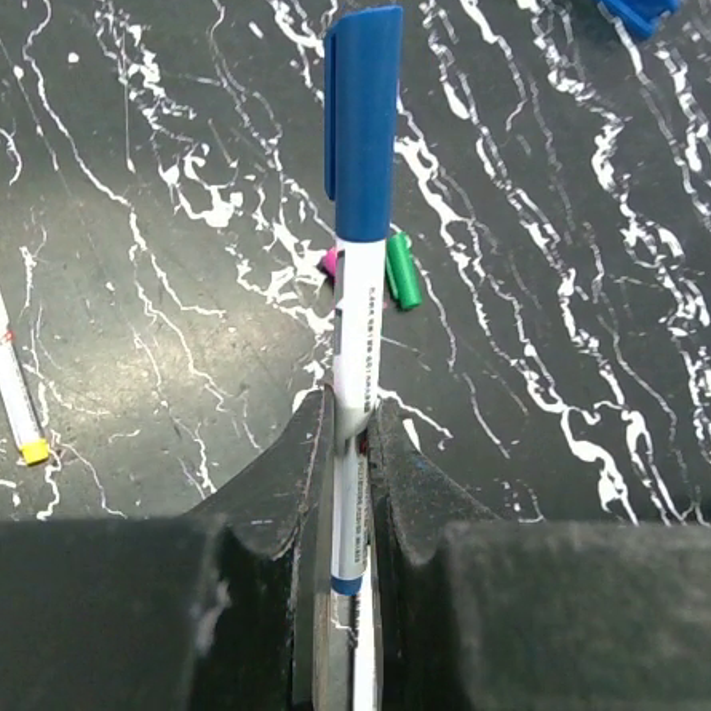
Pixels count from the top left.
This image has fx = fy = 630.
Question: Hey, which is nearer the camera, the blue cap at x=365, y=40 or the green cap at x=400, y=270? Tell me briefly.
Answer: The closer one is the blue cap.

